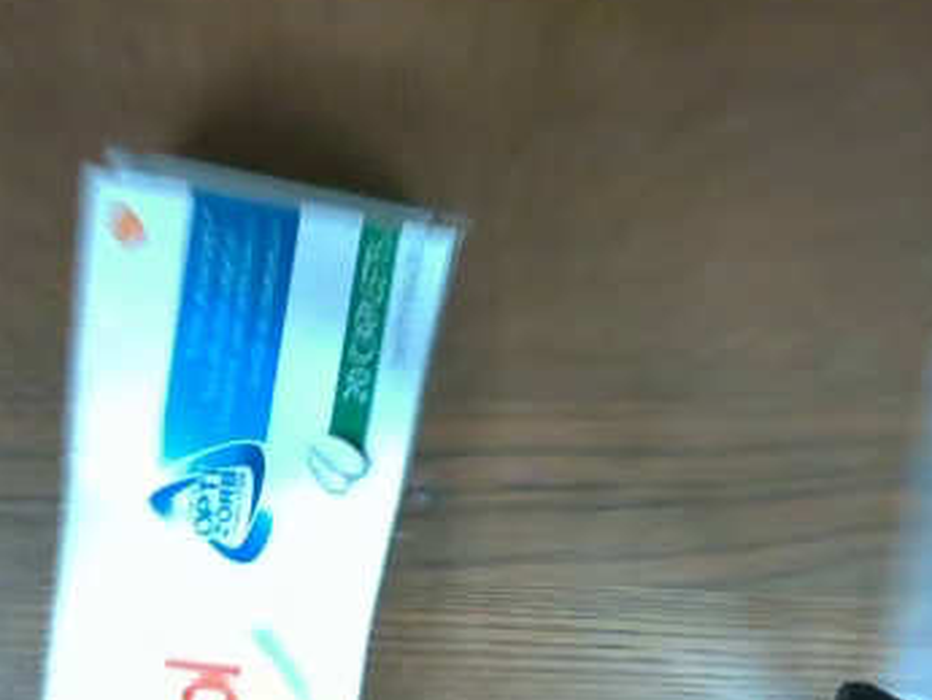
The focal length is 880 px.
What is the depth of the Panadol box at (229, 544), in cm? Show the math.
Real size ≈ 4.6 cm
Edge pixels: (63, 530), (383, 558)
Size in pixels = √((383 − 63)² + (558 − 530)²) = 321 px
Distance from the camera = focal length × real size ÷ size in pixels = 880 × 4.6 ÷ 321 = 12.6 cm
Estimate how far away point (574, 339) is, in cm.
15.4
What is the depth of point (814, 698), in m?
0.173
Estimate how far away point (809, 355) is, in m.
0.158
